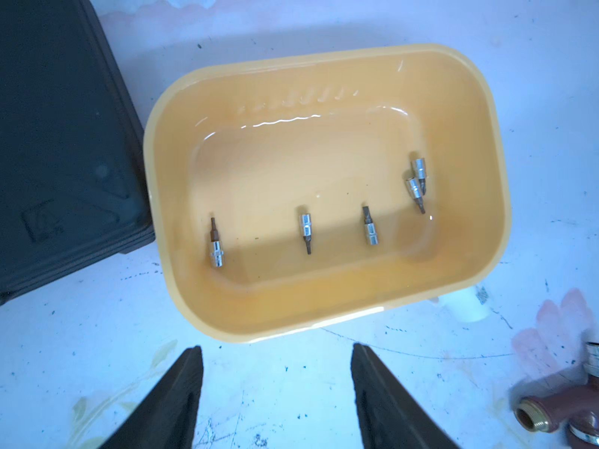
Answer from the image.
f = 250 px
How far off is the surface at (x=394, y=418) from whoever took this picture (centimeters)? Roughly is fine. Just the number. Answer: 7
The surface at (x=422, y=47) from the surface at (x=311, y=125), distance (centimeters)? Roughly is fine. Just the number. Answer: 9
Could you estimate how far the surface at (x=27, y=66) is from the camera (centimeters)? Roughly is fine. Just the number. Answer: 13
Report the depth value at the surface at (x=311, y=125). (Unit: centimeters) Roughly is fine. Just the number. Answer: 23
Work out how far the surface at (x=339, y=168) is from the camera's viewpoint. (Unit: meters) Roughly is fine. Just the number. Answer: 0.23
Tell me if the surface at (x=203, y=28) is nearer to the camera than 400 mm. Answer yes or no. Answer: yes
